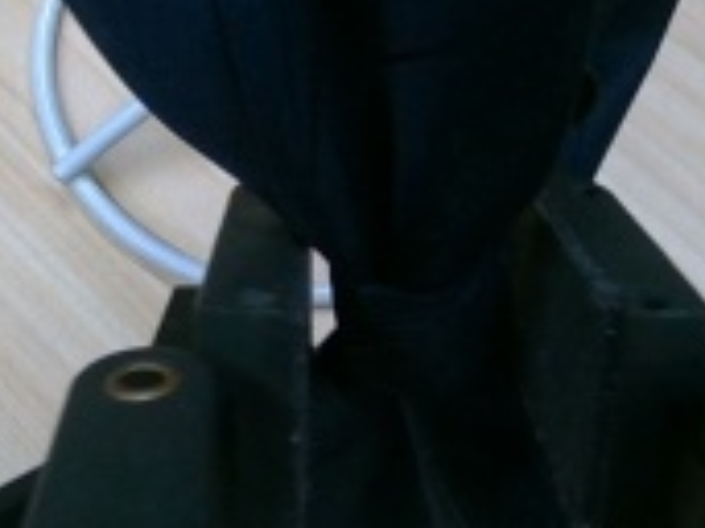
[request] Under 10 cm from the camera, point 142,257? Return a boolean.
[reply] False
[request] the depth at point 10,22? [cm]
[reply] 22.7 cm.
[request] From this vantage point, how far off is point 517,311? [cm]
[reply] 9.6 cm.
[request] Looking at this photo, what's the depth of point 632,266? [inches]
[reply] 3.2 in.
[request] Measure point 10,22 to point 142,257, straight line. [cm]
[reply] 7.5 cm.
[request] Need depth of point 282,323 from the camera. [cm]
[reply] 7.5 cm.
